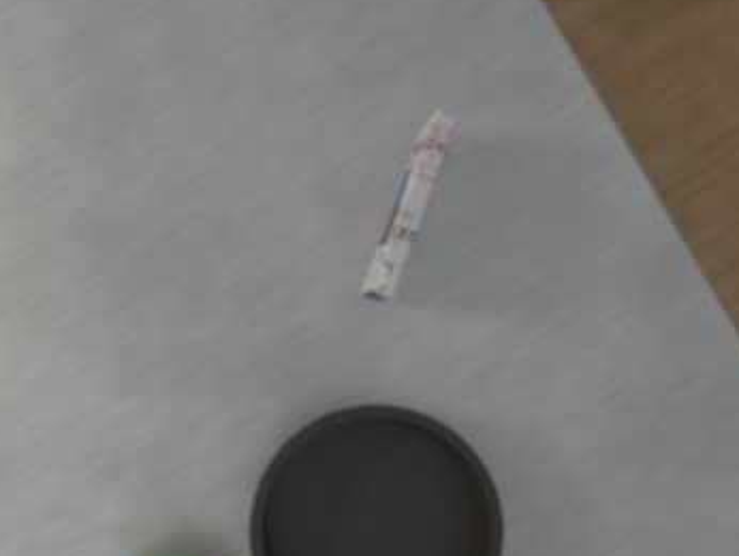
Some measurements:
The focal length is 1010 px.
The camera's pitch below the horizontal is 83°.
